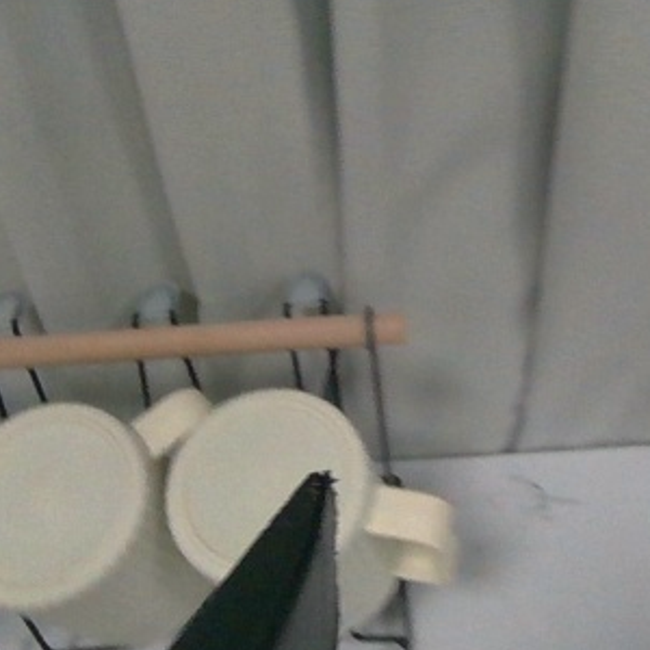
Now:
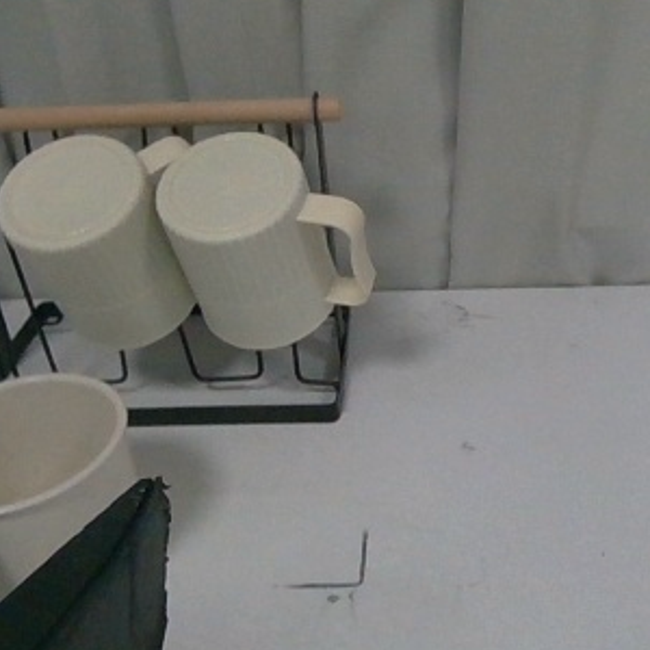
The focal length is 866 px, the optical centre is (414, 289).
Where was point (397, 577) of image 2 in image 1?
out of view
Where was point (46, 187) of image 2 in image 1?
[9, 495]
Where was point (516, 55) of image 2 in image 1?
[623, 217]
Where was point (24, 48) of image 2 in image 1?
out of view
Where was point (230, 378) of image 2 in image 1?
hidden
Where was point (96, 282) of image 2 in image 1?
[89, 615]
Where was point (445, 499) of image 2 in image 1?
out of view
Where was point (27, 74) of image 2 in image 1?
out of view
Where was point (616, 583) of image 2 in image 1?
out of view
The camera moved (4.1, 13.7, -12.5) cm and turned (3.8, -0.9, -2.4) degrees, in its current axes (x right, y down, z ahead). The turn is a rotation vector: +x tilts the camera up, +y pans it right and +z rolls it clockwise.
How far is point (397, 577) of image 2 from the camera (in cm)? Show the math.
In image 1: out of view, so can't triangulate
Depth ~ 41.2 cm
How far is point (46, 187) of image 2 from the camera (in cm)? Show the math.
In image 1: (9, 495)
Lens distortion: small
Without the rotation = (9, 495) rotated by (-3.8, 0.9, 2.4) degrees = (9, 538)
Disparity in y = 538 - 187 = 351 px
Pixels from centre = 538 - 289 = 249 px
Depth = (focal length * move down - pixels from centre * move ahead) / disparity = (866 * 13.7 - 249 * (-12.5)) / 351 = (11864.2 - (-3112.5)) / 351 = 14976.7 / 351 = 42.7 cm
